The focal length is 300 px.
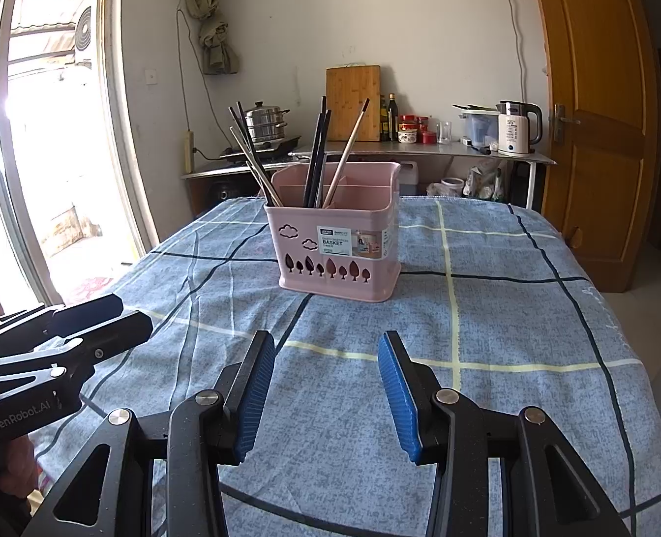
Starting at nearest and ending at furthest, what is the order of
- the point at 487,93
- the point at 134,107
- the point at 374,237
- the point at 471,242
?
the point at 374,237
the point at 471,242
the point at 134,107
the point at 487,93

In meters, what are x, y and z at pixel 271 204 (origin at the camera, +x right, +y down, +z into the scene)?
(-0.071, -0.076, 0.353)

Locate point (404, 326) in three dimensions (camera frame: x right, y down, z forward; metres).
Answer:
(0.075, 0.059, 0.299)

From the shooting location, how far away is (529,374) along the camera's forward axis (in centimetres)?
21.4

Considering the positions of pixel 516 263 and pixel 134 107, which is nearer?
pixel 516 263

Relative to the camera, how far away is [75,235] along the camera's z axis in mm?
2894

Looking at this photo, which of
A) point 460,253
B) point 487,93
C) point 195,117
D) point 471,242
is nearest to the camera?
point 460,253

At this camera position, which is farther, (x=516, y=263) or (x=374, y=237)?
(x=516, y=263)

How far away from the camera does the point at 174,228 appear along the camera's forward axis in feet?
4.849

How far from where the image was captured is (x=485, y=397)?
0.684ft

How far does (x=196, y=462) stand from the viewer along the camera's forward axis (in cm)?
5.1

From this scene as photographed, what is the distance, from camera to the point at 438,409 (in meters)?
0.073

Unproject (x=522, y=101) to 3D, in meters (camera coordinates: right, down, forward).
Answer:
(1.063, -0.912, 1.226)

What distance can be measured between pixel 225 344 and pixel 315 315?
10.2 cm

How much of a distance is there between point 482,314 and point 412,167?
1.353 meters

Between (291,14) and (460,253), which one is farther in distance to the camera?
(291,14)

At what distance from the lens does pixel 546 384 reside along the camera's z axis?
0.201 meters

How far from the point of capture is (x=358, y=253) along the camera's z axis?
0.326 meters

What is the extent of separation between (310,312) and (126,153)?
1410mm

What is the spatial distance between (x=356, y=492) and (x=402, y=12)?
1.882m

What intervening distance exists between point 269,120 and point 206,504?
1.599 m

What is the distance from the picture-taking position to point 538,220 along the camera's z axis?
500mm

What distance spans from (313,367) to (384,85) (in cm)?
162.2
